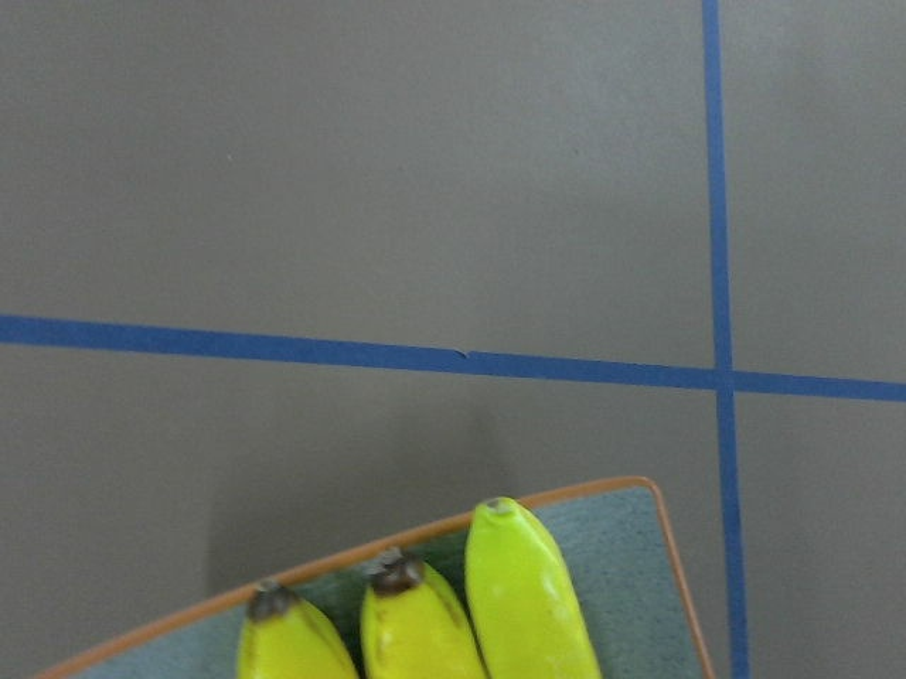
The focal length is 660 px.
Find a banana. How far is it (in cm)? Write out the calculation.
Location: (520, 594)
Opposite edges: (472, 612), (571, 580)
Span in the image = √((571 − 472)² + (612 − 580)²) = 104 px
Real span ≈ 3.3 cm
Distance = focal length × real span ÷ span in the image = 660 × 3.3 ÷ 104 = 20.9 cm
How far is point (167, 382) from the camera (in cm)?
25.4
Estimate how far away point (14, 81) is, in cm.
25.2
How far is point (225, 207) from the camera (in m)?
0.269
